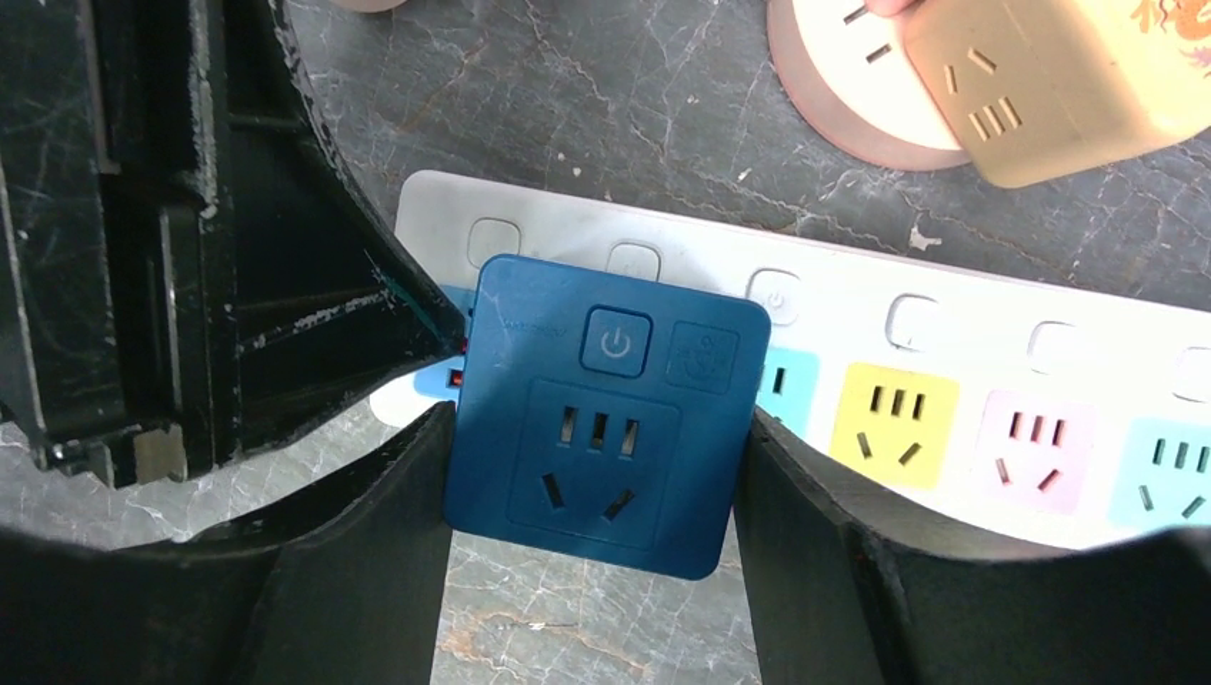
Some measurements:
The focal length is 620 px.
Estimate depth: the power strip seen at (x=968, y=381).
179 mm
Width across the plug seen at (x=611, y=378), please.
57 mm
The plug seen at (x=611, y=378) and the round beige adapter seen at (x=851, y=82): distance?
120 mm
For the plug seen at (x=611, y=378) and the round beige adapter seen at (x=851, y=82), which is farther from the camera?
The round beige adapter
